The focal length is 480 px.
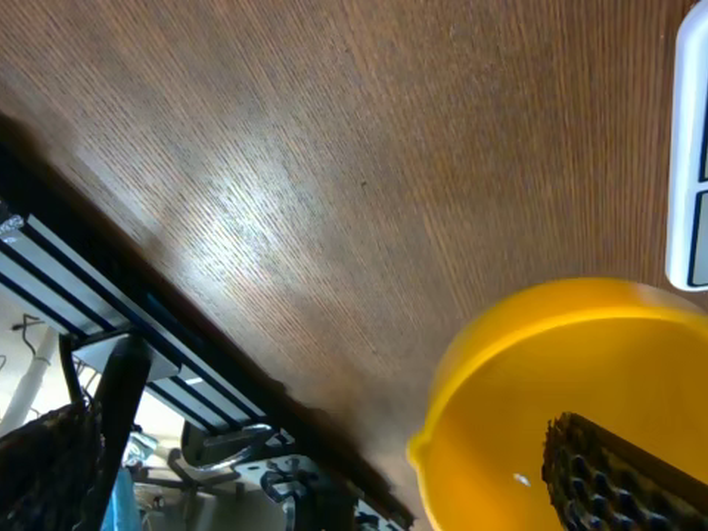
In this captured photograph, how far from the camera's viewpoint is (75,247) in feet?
0.723

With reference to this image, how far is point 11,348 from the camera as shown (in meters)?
1.325

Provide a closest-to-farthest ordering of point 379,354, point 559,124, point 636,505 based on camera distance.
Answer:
point 636,505, point 559,124, point 379,354

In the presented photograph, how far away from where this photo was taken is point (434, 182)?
8.60 inches

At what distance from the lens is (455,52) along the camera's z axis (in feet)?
0.579

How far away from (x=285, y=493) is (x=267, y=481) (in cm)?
3.1

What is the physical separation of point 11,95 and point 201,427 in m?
0.256

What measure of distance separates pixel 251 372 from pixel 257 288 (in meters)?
0.092

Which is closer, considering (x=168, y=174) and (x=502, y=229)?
(x=168, y=174)

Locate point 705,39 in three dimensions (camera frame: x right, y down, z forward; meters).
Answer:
(0.115, -0.074, 0.161)

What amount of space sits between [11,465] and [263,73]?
0.153 metres

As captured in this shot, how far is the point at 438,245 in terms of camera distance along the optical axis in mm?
247

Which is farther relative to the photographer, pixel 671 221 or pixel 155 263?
pixel 155 263

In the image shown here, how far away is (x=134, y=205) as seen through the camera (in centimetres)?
22.4

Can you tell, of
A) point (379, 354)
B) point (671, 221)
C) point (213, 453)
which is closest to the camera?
point (671, 221)

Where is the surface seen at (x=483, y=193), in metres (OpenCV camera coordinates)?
(0.059, -0.033, 0.224)

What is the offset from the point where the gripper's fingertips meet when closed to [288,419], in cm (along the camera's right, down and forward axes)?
(-4.5, 8.5, 27.2)

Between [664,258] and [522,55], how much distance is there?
14.8cm

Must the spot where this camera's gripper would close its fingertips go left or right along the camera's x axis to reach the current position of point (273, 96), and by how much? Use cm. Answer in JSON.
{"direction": "left", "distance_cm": 2.6}

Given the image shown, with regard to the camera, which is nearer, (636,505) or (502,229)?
(636,505)

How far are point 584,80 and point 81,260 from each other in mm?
232

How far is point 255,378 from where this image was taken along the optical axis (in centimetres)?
33.9

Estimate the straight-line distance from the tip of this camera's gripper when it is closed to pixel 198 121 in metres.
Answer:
0.147

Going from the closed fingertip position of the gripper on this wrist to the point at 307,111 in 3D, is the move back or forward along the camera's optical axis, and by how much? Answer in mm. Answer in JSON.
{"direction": "forward", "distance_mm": 97}

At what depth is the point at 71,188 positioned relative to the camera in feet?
0.709

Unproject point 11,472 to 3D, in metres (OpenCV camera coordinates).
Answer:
(-0.050, 0.030, 0.067)

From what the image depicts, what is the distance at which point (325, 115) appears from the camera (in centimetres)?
19.4
